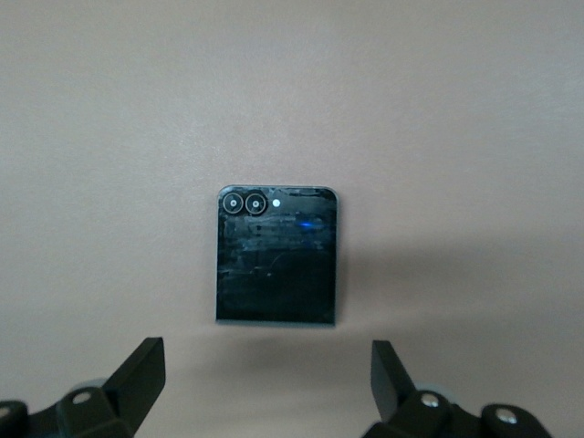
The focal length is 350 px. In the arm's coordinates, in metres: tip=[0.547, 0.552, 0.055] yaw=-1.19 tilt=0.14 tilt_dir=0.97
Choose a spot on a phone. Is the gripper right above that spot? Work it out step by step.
Phone: pixel (276, 232)
Spot straight below the gripper: (281, 322)
Offset right in the image: about -0.001 m
Offset up in the image: about 0.053 m
Image right, in the arm's axes = (cos(yaw), sin(yaw)) = (cos(-1.19), sin(-1.19)) = (0.372, -0.928)
Image up, in the arm's axes = (-sin(yaw), cos(yaw)) = (0.928, 0.372)
Move = offset right * image right + offset up * image up = -0.001 * (0.372, -0.928) + 0.053 * (0.928, 0.372) = (0.049, 0.021) m
Goal = tip + move = (0.547, 0.552) + (0.049, 0.021) = (0.596, 0.573) m
Length of the move = sqrt(0.049^2 + 0.021^2) = 0.053 m
Lined up (within 0.02 m)? 0.053 >= 0.02, so no
